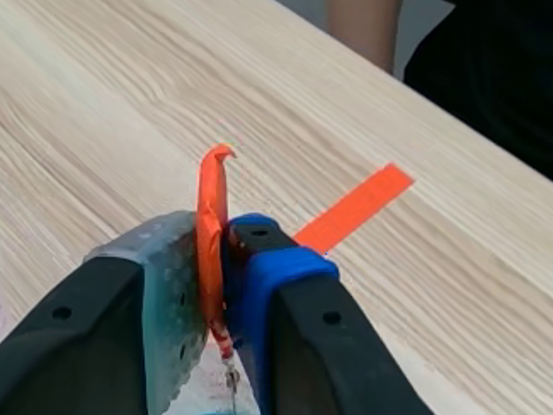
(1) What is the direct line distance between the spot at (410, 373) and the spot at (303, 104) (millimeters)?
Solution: 192 mm
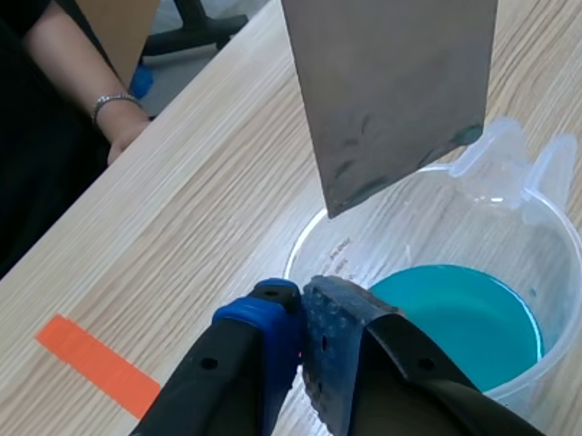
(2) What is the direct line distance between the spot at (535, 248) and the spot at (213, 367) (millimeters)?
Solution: 148 mm
